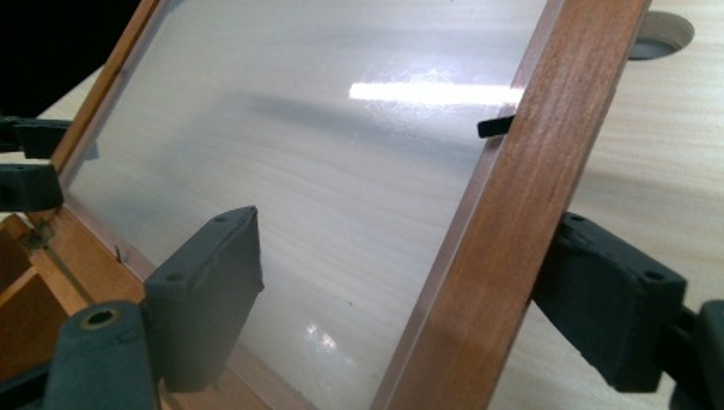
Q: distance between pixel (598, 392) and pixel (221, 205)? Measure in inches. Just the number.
8.4
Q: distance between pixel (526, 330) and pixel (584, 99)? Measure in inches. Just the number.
3.8
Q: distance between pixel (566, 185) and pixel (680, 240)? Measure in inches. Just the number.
4.3
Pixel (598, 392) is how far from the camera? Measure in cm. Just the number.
12.4
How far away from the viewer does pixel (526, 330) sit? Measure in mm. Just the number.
142
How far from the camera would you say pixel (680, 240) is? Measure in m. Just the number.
0.144
